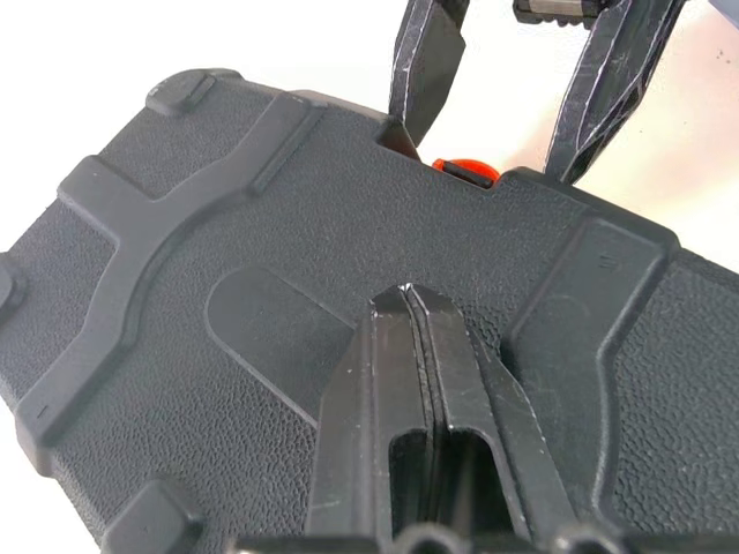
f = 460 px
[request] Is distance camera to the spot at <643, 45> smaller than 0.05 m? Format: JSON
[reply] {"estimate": false}
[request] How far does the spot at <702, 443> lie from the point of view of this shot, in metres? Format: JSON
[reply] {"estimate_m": 0.086}
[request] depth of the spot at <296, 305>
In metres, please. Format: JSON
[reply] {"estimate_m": 0.121}
